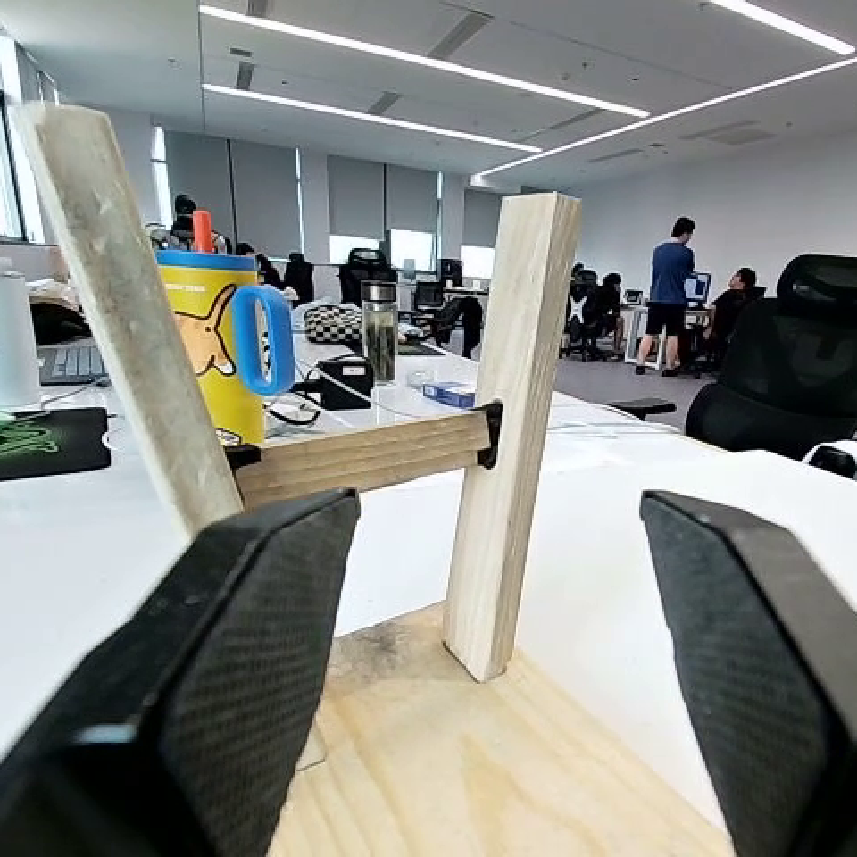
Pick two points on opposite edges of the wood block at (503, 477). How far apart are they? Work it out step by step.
Real span ≈ 21.5 cm
Opposite edges: (475, 677), (544, 196)
Apparent span = √((544 - 475)² + (677 - 196)²) = 486 px
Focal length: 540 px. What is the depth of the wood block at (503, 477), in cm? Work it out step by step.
Depth = focal length · real span / apparent span = 540 · 21.5 / 486 = 23.9 cm
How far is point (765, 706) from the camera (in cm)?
6.1
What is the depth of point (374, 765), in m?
0.203
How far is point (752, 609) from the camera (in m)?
0.063
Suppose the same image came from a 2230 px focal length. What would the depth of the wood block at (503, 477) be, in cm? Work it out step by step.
Depth = focal length · real span / apparent span = 2230 · 21.5 / 486 = 98.7 cm
